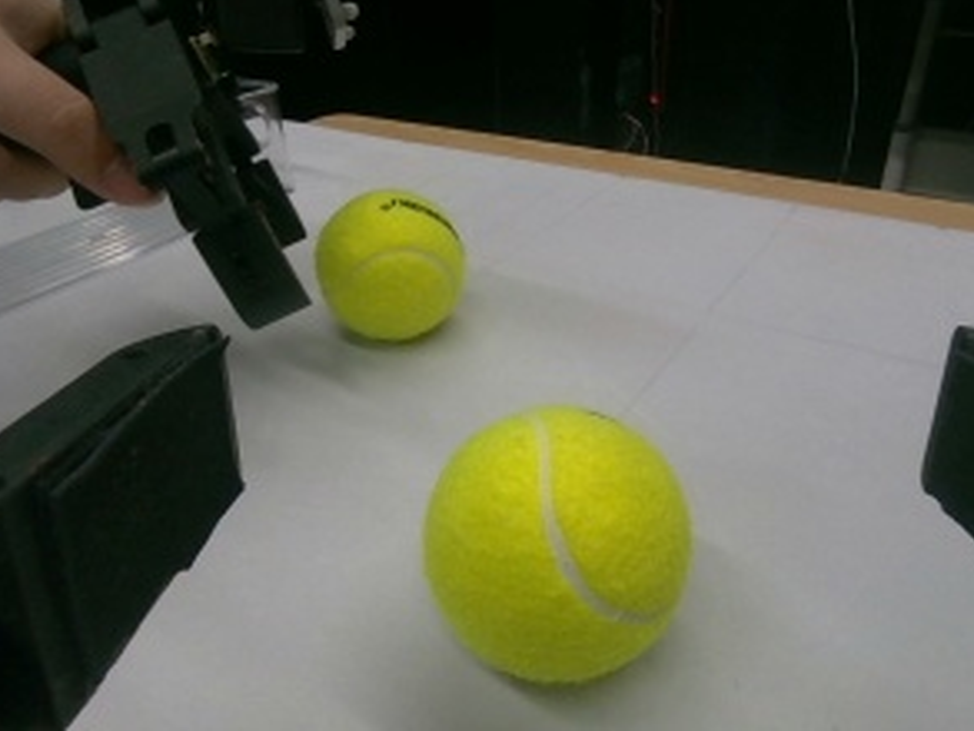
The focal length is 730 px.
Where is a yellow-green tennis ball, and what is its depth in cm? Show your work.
Pixel: (560, 539)
Endpoints: (558, 407), (558, 682)
Apparent span = 682 - 407 = 275 px
Real span ~ 6.2 cm
Distance = focal length * real span / apparent span = 730 * 6.2 / 275 = 16.5 cm
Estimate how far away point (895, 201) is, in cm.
46.2
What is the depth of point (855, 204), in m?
0.457
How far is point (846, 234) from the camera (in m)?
0.400
